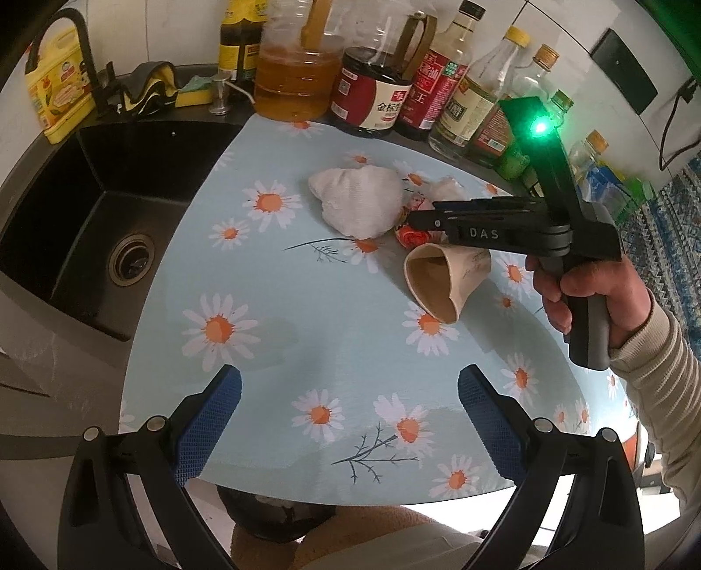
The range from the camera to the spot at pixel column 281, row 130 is 0.302 m.
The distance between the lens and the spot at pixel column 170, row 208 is 0.420 m.
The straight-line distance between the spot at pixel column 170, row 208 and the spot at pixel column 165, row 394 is 0.410 m.
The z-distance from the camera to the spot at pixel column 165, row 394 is 0.163 m.
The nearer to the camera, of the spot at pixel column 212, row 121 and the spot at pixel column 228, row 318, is the spot at pixel column 228, row 318.
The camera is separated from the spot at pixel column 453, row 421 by 0.213 m.
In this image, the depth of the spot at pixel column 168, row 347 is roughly 0.178 m.
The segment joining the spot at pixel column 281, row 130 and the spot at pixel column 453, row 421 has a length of 0.388 m.
